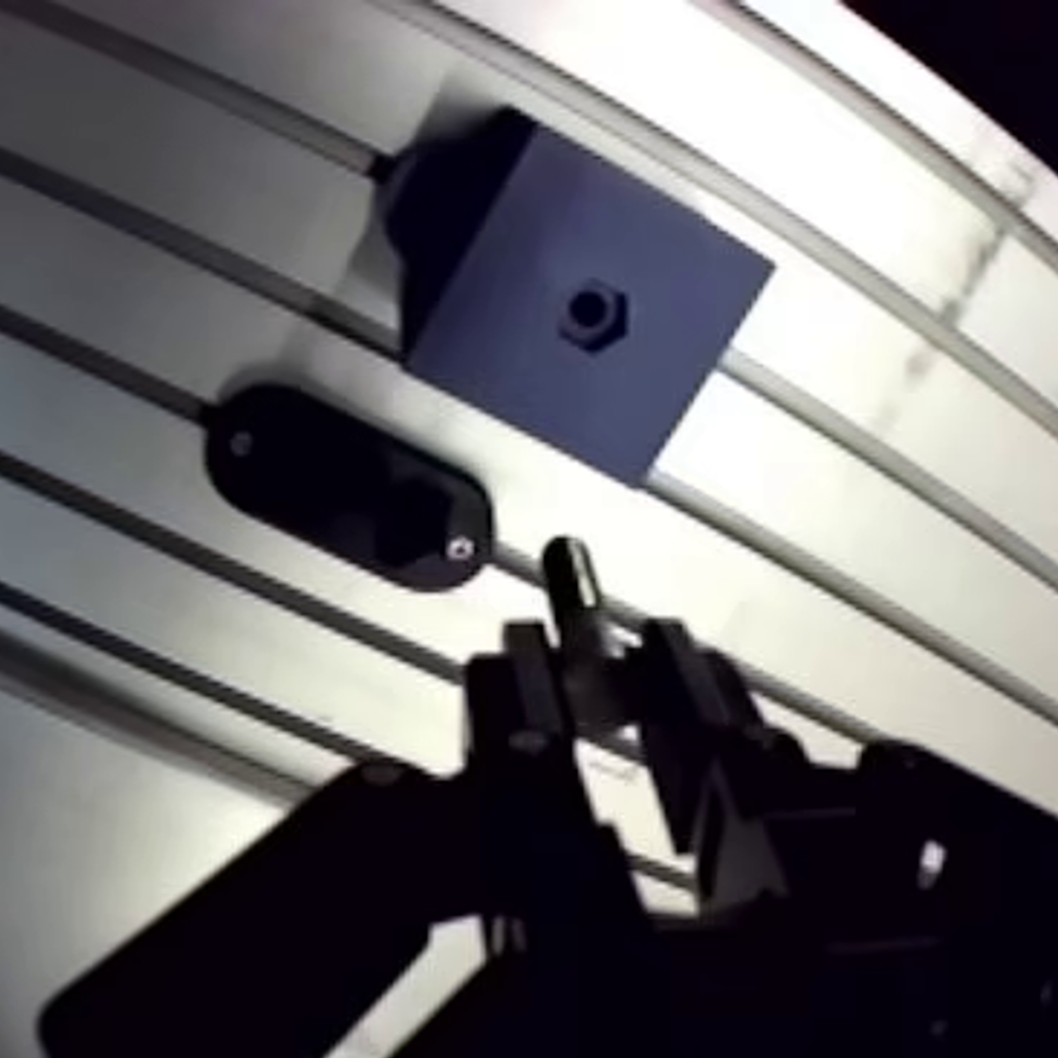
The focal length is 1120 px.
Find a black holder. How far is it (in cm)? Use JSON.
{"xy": [345, 481], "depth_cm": 36.4}
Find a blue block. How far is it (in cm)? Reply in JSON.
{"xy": [495, 218], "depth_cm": 27.0}
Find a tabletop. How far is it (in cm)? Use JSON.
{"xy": [975, 611], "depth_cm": 40.4}
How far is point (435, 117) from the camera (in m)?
0.324
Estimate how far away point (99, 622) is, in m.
0.404
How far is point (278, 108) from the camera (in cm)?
32.7
